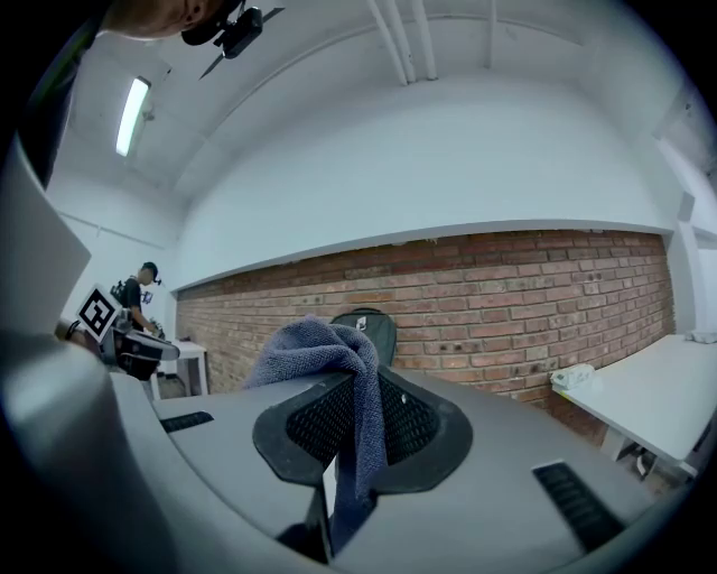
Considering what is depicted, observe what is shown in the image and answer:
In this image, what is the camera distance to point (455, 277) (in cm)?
66.7

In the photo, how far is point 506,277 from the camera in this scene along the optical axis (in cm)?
58.9

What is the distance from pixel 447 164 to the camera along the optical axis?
2.032 ft

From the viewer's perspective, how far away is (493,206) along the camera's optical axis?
529 mm

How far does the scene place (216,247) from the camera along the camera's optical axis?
1193mm

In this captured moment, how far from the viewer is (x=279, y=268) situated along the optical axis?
1.03 metres

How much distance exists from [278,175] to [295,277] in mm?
790

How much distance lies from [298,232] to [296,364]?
0.87 m

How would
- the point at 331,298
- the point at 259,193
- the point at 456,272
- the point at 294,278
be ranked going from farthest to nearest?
1. the point at 259,193
2. the point at 294,278
3. the point at 331,298
4. the point at 456,272

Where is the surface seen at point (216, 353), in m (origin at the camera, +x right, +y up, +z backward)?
(-1.358, -0.614, -1.174)

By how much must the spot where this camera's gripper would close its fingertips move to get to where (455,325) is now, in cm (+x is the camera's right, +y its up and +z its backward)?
(36.5, -10.9, -52.8)

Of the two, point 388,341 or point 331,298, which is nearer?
point 388,341

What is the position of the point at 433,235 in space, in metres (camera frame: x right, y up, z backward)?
(0.272, 0.206, -0.662)

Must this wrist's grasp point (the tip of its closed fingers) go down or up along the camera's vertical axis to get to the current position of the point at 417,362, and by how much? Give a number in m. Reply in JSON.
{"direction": "down", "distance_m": 0.268}

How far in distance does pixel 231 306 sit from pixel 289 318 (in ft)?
2.33

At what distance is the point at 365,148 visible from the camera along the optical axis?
789 mm

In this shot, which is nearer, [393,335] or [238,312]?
[393,335]

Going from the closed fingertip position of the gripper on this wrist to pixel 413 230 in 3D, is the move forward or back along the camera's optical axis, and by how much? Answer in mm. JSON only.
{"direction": "forward", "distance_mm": 519}

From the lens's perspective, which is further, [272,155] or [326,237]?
[272,155]

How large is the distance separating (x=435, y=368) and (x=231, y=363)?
146.2cm

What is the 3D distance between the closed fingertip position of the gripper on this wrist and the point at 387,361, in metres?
0.48

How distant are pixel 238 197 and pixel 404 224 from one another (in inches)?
60.32

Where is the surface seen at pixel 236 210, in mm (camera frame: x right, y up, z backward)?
(-1107, 643, -1164)

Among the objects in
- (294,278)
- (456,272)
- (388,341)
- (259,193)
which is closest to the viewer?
(388,341)

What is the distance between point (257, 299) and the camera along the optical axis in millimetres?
1061

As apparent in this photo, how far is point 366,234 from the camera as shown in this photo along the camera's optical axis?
2.255 ft

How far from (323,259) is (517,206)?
3.076 feet
